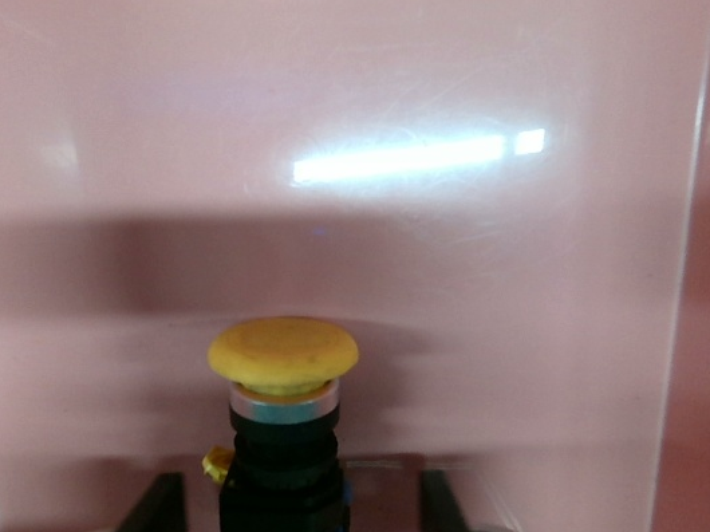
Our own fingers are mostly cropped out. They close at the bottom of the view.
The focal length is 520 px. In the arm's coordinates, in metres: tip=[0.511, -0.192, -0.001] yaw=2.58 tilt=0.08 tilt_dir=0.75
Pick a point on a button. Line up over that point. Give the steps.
Button: at (284, 453)
Going straight down, the gripper lands at: (304, 511)
Offset right in the picture: about -0.003 m
Offset up in the picture: about 0.028 m
Picture right, in the arm's axes = (cos(yaw), sin(yaw)) = (cos(2.58), sin(2.58)) = (-0.846, 0.533)
Picture up, in the arm's axes = (-sin(yaw), cos(yaw)) = (-0.533, -0.846)
Move = offset right * picture right + offset up * picture up = -0.003 * (-0.846, 0.533) + 0.028 * (-0.533, -0.846) = (-0.012, -0.025) m
Goal = tip + move = (0.511, -0.192) + (-0.012, -0.025) = (0.499, -0.217) m
Length of the move = sqrt((-0.012)^2 + (-0.025)^2) = 0.028 m
Lined up already (within 0.02 m)? 0.028 >= 0.02, so no
